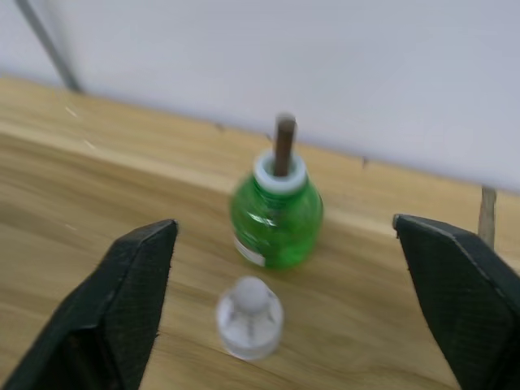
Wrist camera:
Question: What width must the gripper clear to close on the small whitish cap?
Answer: The small whitish cap: about 2.8 centimeters.

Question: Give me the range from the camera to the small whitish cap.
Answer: Around 12.4 centimeters.

